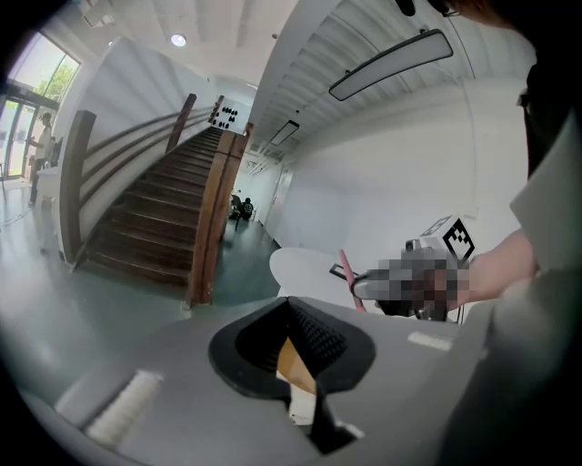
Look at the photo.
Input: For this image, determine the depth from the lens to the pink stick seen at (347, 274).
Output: 18.5 centimeters
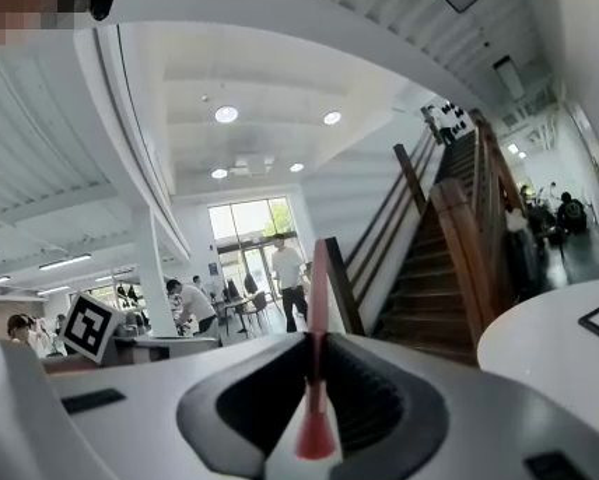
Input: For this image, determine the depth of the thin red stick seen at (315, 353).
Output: 10.3 centimeters
